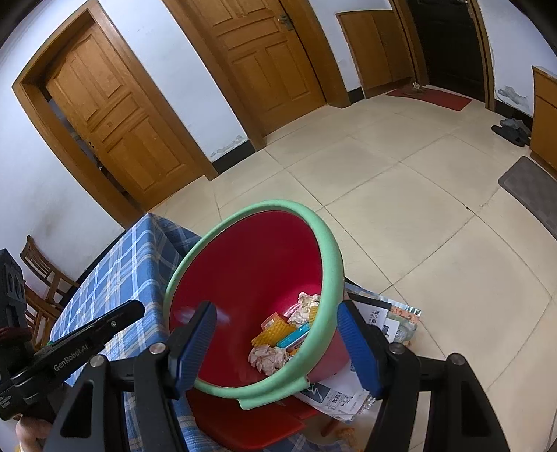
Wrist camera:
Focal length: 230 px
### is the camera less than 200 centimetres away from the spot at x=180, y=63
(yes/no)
yes

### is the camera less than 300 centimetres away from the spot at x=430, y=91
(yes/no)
yes

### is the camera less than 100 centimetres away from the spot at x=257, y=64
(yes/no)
no

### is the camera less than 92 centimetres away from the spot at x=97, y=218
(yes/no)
no

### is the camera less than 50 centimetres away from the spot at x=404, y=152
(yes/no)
no

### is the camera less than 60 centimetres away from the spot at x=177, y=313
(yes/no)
yes

